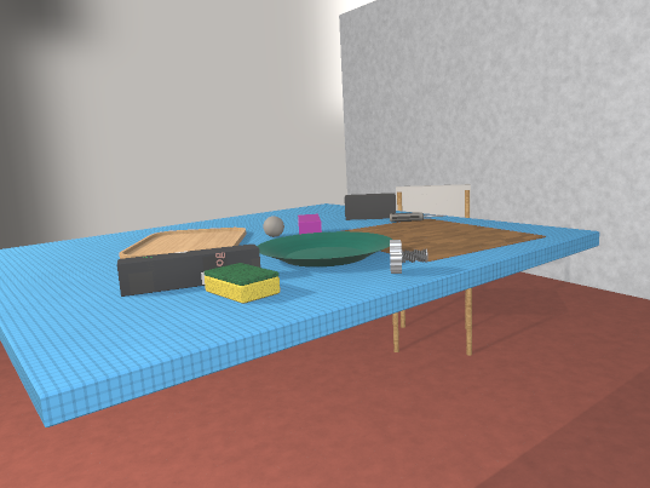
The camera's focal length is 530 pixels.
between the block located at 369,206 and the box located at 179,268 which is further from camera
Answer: block
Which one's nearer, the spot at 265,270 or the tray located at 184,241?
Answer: spot at 265,270
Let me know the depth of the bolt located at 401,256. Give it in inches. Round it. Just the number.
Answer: 29
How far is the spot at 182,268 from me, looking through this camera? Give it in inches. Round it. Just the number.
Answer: 29
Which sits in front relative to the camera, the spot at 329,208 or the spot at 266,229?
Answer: spot at 266,229
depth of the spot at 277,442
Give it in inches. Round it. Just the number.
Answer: 81
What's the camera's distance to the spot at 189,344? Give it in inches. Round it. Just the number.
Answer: 21
